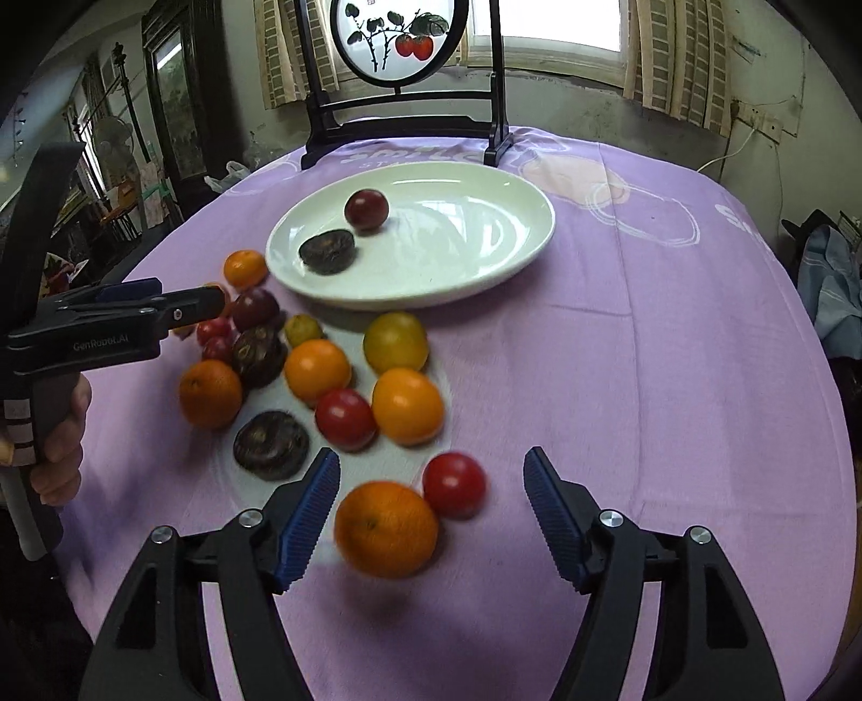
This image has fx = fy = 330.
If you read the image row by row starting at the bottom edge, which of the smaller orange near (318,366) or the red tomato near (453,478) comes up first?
The red tomato.
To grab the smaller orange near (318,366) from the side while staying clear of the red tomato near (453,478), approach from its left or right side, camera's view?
Left.
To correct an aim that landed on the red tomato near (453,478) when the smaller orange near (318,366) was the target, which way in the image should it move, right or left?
Left.
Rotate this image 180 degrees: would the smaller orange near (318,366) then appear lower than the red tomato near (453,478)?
Yes.
